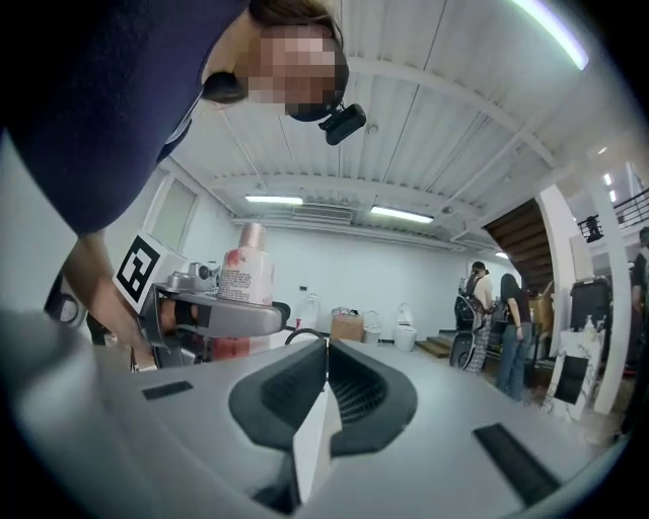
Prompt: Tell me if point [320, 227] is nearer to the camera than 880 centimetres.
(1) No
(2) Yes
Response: 2

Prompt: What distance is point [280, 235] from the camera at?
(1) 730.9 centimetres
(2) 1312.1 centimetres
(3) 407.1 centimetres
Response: 3

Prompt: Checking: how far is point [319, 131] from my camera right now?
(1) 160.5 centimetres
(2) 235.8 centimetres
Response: 1

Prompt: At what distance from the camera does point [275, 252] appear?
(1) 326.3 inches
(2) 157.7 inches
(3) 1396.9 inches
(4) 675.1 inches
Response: 2

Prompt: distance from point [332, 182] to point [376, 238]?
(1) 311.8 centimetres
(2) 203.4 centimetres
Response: 2

